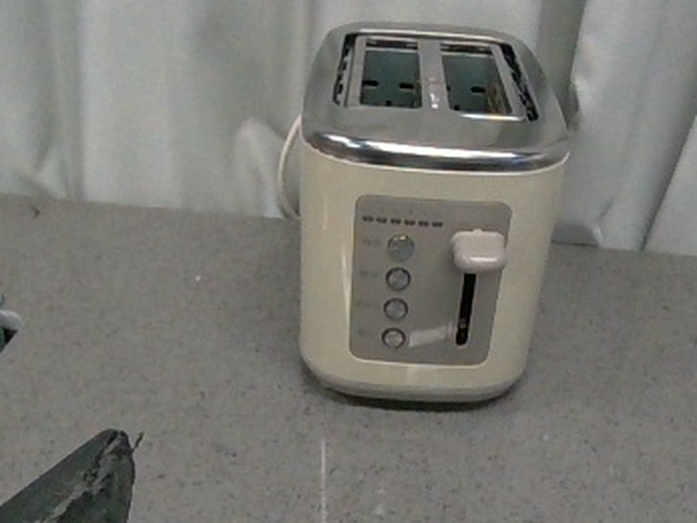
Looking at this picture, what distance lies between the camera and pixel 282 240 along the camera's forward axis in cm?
71.7

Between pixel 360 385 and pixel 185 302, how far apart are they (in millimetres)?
187

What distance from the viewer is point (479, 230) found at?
43.7 cm

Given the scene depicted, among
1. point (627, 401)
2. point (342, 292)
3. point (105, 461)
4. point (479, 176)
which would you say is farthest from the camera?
point (627, 401)

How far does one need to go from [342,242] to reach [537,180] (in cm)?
11.2

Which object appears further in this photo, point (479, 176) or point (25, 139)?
point (25, 139)

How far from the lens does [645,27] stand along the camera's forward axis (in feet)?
1.982

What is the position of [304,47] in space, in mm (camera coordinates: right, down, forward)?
(-36, -178, 684)

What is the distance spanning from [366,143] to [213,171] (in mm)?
342

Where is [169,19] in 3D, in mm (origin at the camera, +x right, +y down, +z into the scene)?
(-142, -193, 662)

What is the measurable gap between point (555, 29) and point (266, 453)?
0.405 metres

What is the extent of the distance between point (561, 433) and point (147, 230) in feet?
1.343

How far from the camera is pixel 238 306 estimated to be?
2.029 ft

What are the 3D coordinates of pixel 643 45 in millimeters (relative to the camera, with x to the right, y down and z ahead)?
(225, -164, 611)

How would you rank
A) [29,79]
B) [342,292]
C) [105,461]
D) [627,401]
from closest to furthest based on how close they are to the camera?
[105,461]
[342,292]
[627,401]
[29,79]

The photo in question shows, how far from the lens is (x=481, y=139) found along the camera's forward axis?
0.431 meters

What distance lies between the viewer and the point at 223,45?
0.675m

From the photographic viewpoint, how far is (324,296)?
47.7cm

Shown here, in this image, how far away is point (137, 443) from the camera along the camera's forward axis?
48.3cm

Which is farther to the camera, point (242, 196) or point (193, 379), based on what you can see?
point (242, 196)

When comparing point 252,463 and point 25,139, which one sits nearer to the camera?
point 252,463

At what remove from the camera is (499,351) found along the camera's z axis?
48.5 cm

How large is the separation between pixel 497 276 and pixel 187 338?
9.58 inches
